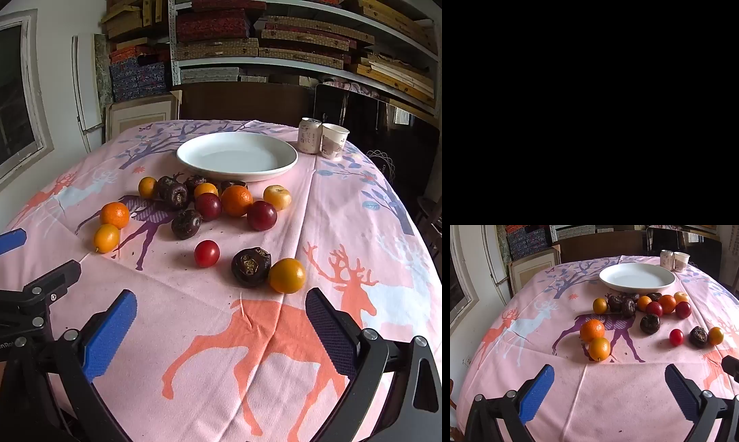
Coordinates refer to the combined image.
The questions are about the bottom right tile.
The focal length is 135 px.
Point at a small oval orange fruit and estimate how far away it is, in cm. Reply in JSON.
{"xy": [599, 348], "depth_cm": 20.7}
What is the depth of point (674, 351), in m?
0.217
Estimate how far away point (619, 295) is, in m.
0.377
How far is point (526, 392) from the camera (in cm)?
6.6
